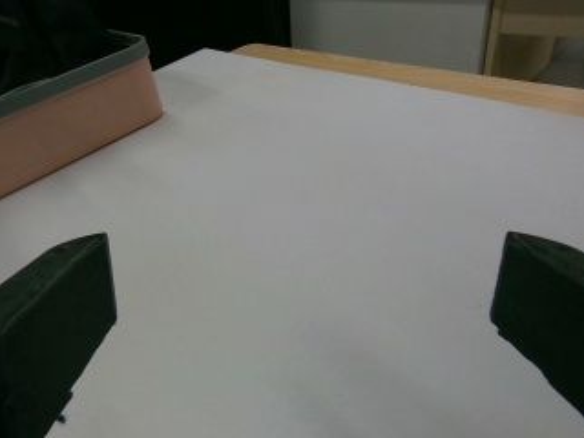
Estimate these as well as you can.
Please tell me the depth of the point at x=564, y=115 as seen from the camera. Report lengths in centimeters.
=> 33.8
What's the distance between the point at x=192, y=57 and the point at x=236, y=272 in centimeters?
=> 52.7
Compute the norm of the vector from the point at x=442, y=415 to the point at x=312, y=70. Report lengths in centimeters.
=> 44.1
